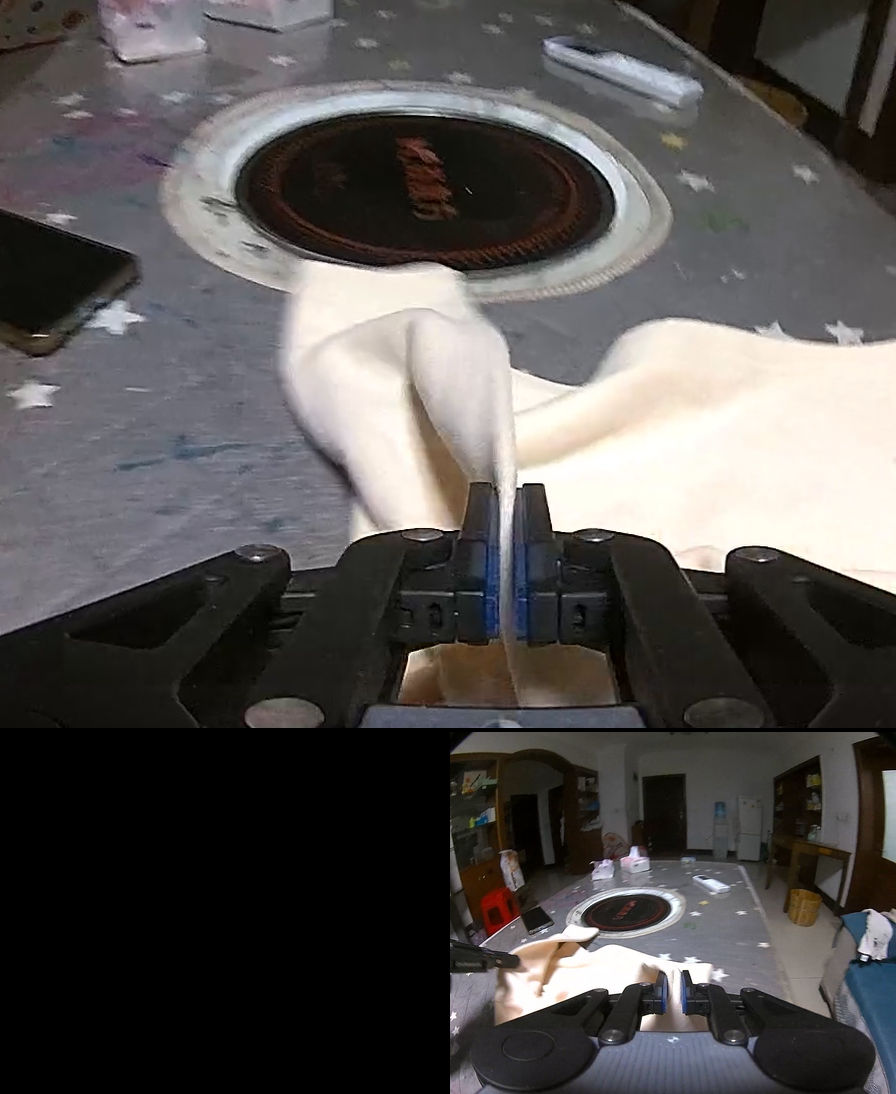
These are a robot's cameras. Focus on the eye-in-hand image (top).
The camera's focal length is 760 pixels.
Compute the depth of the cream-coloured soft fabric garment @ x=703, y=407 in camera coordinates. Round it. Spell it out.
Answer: twenty-eight centimetres
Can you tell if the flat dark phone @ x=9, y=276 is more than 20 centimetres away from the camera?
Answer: yes
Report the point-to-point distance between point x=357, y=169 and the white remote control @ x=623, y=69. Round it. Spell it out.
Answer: thirty-one centimetres
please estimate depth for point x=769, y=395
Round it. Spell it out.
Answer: twenty-eight centimetres
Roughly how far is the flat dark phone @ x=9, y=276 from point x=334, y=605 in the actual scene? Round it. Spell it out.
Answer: thirty-two centimetres
